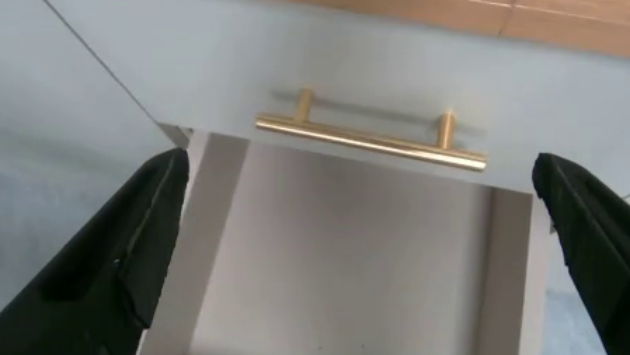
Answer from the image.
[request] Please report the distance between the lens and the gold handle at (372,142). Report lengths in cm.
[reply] Approximately 30.0 centimetres.
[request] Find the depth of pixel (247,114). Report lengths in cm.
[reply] Approximately 37.3 centimetres.
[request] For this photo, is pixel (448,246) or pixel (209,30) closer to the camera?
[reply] Pixel (209,30).
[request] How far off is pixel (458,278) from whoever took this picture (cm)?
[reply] Approximately 53.4 centimetres.
